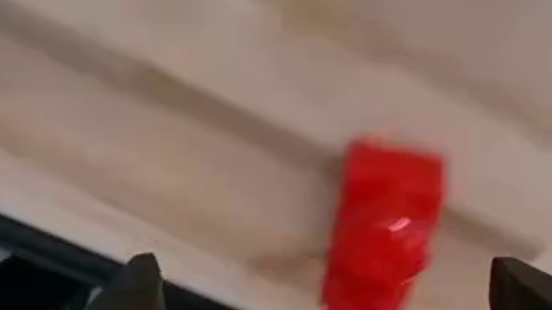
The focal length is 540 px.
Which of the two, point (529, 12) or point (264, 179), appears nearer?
point (529, 12)

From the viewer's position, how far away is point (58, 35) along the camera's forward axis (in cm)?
17.7

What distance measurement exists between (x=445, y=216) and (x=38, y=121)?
14.5 cm

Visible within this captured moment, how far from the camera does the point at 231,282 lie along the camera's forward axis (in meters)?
0.223

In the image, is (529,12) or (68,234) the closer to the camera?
(529,12)

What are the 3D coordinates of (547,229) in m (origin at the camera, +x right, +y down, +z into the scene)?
(0.094, 0.026, 0.174)

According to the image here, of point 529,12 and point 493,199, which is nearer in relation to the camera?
point 529,12

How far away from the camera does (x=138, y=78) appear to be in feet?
0.586

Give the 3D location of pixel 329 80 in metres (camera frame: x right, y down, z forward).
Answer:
(0.017, -0.022, 0.163)

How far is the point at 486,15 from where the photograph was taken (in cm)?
14.2

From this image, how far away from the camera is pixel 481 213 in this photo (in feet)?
0.580

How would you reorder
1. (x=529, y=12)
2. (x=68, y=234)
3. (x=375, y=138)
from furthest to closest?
(x=68, y=234) → (x=375, y=138) → (x=529, y=12)

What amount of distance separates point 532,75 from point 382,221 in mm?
61

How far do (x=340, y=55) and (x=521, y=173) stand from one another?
2.74 inches

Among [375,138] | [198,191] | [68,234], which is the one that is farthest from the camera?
[68,234]

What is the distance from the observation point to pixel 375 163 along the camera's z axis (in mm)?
170

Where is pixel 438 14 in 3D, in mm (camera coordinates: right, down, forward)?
(45, -39, 145)

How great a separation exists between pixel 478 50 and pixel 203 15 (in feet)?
0.261

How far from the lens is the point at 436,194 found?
0.166 m

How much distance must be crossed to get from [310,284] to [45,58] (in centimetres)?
12.3

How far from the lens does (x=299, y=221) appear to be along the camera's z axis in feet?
0.645

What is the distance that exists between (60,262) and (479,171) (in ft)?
0.575

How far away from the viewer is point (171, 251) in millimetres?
220
